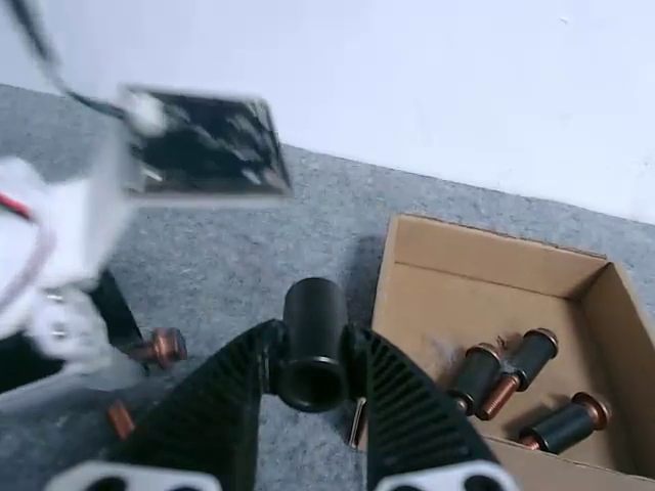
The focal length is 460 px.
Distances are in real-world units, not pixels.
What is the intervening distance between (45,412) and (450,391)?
0.195 meters

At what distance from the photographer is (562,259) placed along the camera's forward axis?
31.3 cm

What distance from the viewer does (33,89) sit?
1.626 feet

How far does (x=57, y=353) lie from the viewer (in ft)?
0.488

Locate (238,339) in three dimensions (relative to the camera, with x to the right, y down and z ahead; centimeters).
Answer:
(-2.5, 2.3, 11.4)

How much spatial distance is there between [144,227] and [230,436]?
0.279 meters

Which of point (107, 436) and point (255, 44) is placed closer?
point (107, 436)

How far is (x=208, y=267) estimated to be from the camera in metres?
0.306

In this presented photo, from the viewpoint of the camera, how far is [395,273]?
32.7 centimetres

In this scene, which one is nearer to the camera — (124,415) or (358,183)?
(124,415)

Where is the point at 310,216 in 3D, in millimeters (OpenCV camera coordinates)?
(-24, -24, 373)

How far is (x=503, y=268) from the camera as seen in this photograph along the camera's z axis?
324mm

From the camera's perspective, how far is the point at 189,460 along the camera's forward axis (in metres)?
0.077

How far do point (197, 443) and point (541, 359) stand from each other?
9.13 inches

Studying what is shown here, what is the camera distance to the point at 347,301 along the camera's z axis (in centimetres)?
30.0

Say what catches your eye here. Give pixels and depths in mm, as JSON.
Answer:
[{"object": "rigid black sleeve", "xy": [312, 337], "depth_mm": 118}]

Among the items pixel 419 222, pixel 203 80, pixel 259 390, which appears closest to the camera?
pixel 259 390
